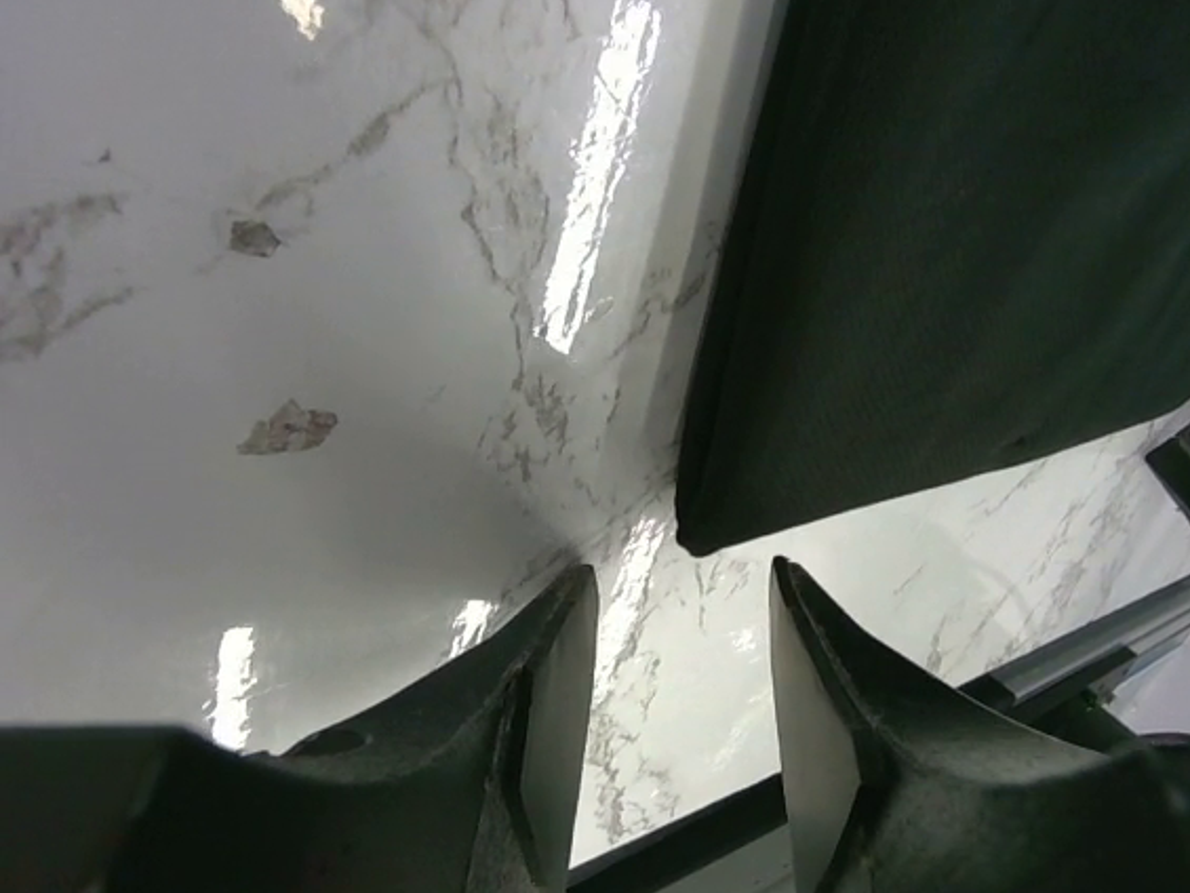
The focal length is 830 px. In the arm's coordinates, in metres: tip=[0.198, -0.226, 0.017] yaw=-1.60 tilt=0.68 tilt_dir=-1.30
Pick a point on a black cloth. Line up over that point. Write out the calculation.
Black cloth: pixel (1033, 194)
Spot straight below the gripper: (638, 550)
Offset right in the picture ≈ 0.082 m
Offset up in the picture ≈ 0.053 m
Picture right, in the arm's axes = (cos(yaw), sin(yaw)) = (cos(-1.60), sin(-1.60)) = (-0.029, -1.000)
Picture up, in the arm's axes = (-sin(yaw), cos(yaw)) = (1.000, -0.029)
Move = offset right × picture right + offset up × picture up = 0.082 × (-0.029, -1.000) + 0.053 × (1.000, -0.029) = (0.051, -0.084) m
Target = tip + move = (0.198, -0.226) + (0.051, -0.084) = (0.249, -0.310) m
Length of the move = √(0.051² + (-0.084)²) = 0.098 m
Already lined up (within 0.02 m)? 0.098 ≥ 0.02, so no
